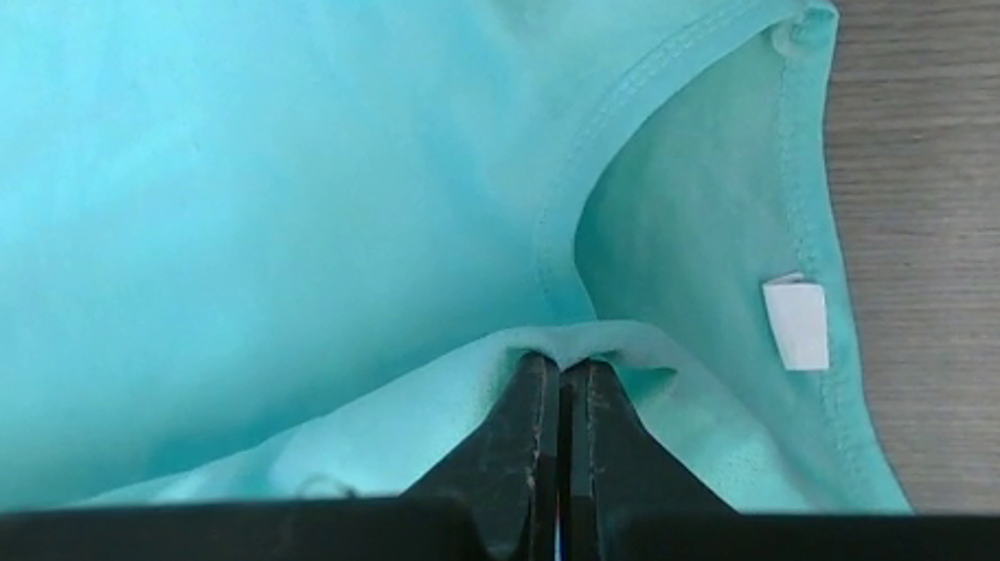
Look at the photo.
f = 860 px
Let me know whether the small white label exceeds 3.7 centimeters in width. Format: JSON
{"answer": false}

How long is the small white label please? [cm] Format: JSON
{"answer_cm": 3.0}

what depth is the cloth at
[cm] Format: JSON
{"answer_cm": 26.9}

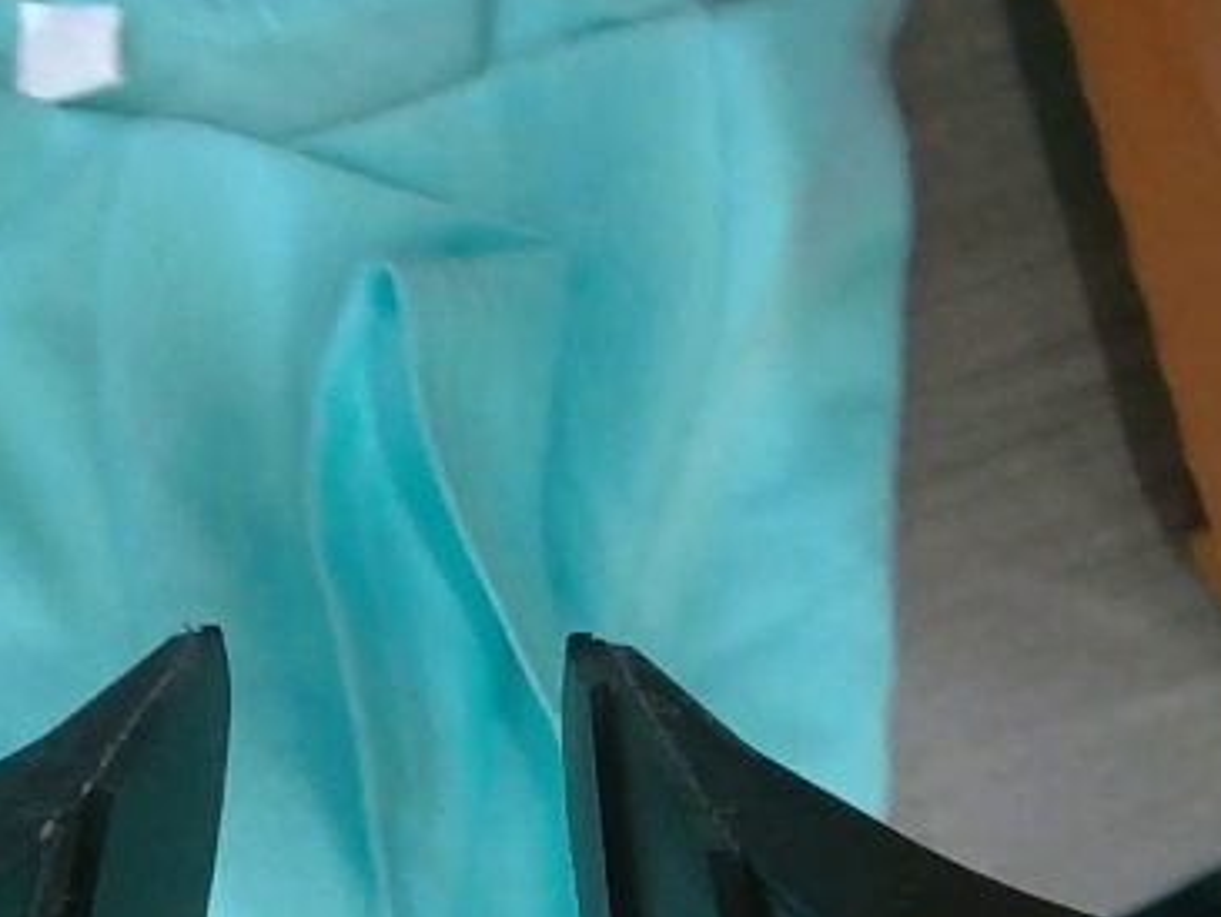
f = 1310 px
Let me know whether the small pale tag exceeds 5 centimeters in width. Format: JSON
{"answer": false}

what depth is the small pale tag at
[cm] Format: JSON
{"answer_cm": 24.8}

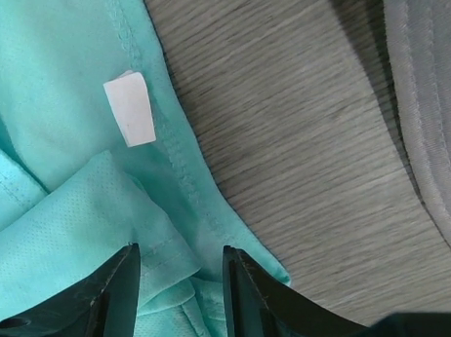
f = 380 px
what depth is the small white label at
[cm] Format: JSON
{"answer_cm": 13.8}

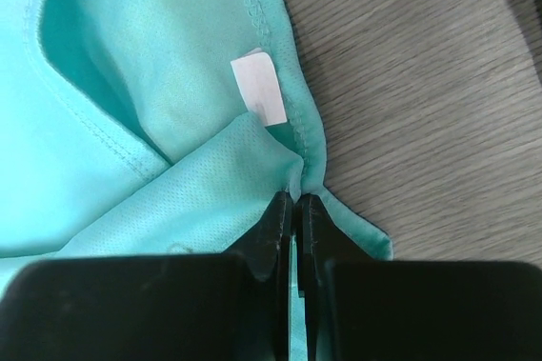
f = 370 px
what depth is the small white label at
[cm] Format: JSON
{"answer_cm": 13.5}

